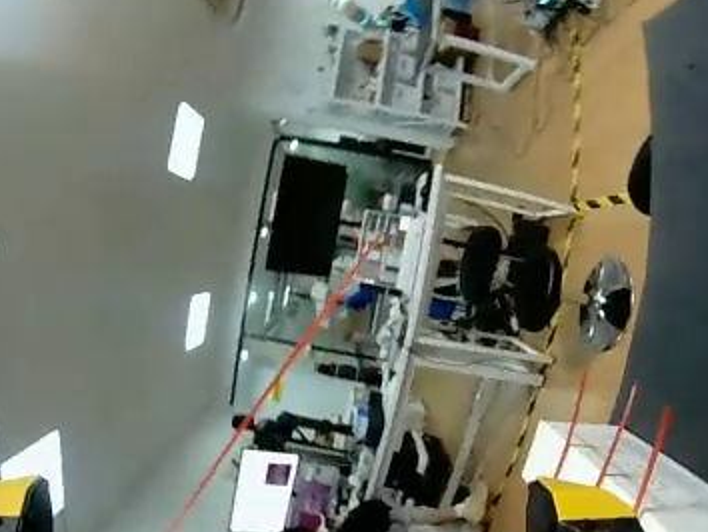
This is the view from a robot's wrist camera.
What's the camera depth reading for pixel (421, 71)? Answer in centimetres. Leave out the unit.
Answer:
290
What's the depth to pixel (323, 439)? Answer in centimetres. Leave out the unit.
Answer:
343
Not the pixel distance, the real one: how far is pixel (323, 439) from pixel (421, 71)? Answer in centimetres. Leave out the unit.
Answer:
309
